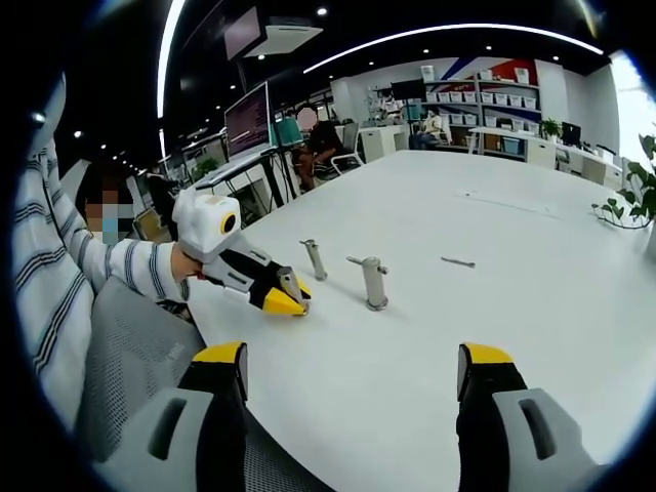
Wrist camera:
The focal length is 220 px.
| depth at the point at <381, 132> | 3038 millimetres. |
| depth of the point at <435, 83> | 3588 millimetres. |
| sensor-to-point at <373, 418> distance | 144 millimetres. |
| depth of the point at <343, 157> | 2090 millimetres. |
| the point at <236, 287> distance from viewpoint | 222 millimetres. |
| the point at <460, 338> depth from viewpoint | 187 millimetres. |
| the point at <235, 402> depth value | 89 millimetres. |
